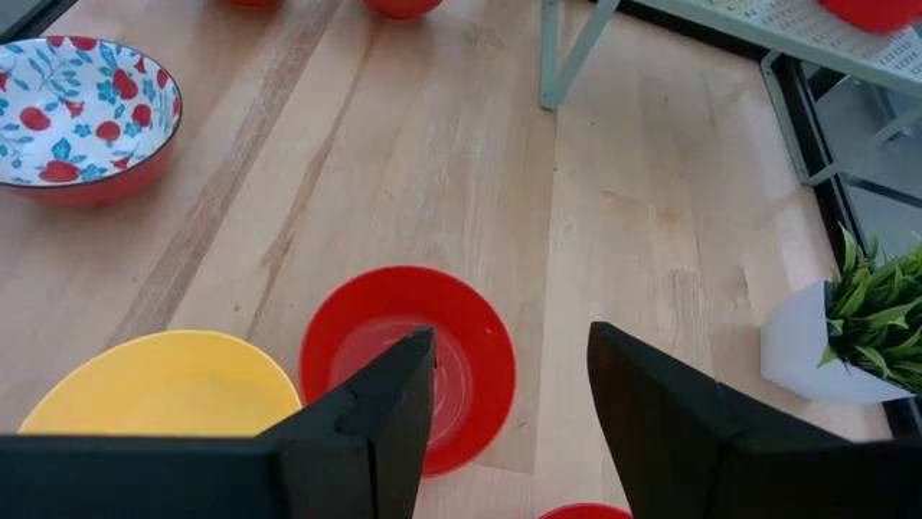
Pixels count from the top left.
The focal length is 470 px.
Q: Q: in the gripper's own frame, how should the end effector translate to align with the red bowl at column 468, row 361?
1: left 0.7 centimetres, then down 10.8 centimetres
2: left 0.7 centimetres, then up 10.8 centimetres
A: 1
